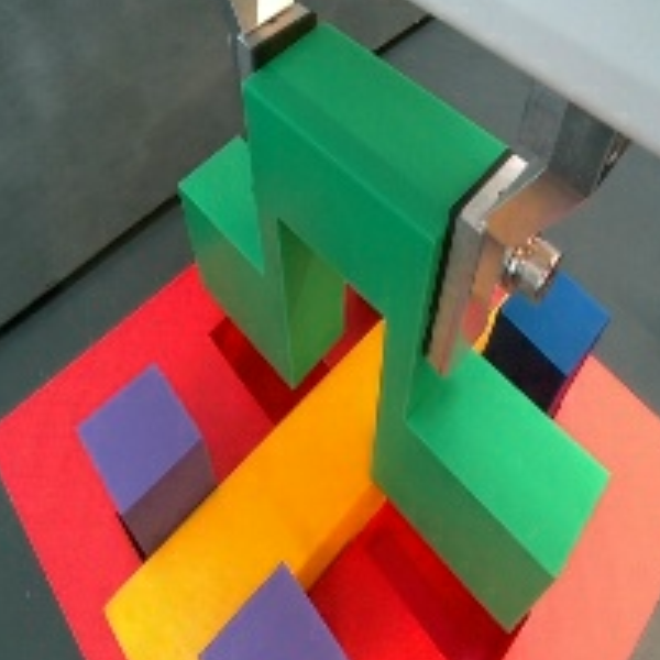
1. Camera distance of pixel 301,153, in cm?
Close to 13.1 centimetres.
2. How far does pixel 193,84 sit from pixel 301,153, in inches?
Close to 10.3 inches.
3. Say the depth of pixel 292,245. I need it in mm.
About 168 millimetres from the camera.
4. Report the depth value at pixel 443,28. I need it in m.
Close to 0.474 metres.
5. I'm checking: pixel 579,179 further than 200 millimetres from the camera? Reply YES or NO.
NO.
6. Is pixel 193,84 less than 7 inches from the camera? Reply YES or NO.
NO.
